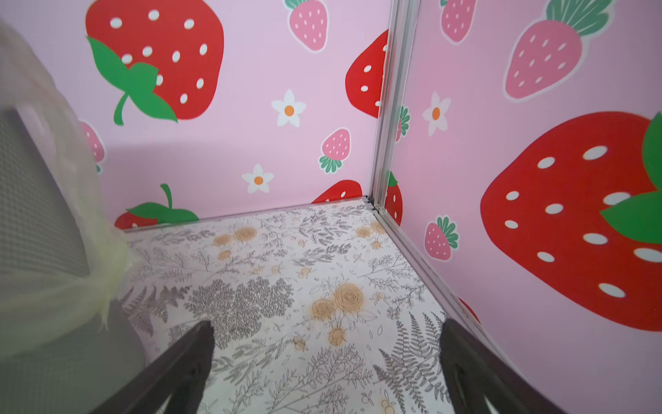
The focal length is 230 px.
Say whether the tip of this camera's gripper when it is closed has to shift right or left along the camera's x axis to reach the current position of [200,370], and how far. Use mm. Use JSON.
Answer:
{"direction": "left", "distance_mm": 48}

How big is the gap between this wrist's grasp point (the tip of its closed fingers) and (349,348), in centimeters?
21.2

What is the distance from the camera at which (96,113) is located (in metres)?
0.369

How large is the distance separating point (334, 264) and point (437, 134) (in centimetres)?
26.2

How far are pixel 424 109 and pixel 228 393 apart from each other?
462 mm

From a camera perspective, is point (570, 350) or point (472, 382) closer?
point (472, 382)

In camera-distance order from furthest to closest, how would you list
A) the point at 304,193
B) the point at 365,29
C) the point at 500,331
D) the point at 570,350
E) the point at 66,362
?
the point at 304,193 > the point at 365,29 > the point at 500,331 > the point at 570,350 > the point at 66,362

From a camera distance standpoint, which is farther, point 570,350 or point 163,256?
point 163,256

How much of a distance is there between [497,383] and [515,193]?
277 mm

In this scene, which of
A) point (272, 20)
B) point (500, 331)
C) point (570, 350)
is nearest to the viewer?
point (570, 350)

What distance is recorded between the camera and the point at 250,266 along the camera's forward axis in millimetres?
373

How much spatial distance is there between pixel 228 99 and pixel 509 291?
19.80 inches

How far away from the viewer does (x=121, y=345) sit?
204 mm

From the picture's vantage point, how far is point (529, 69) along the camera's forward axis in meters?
0.247

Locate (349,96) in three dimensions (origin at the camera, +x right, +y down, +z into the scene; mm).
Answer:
(44, -199, 464)

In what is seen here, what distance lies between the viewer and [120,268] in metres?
0.154

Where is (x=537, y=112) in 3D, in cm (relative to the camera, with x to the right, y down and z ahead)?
(22.1, -8.9, 24.4)

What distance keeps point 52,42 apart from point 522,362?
0.738 meters

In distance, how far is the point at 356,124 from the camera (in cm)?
49.6

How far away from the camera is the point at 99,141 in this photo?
38.8cm

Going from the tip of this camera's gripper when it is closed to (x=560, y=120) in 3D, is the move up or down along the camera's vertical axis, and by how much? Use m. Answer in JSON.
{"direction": "up", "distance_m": 0.126}

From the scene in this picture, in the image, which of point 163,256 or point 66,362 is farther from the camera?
point 163,256

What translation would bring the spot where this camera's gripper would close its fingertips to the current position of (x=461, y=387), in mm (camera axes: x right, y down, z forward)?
(48, 11, -12)

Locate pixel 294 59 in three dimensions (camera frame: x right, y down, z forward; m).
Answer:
(-0.057, -0.234, 0.406)

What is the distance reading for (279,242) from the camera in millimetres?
419

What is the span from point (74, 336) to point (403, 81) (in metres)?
0.520

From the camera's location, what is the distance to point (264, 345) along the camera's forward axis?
27.6 cm
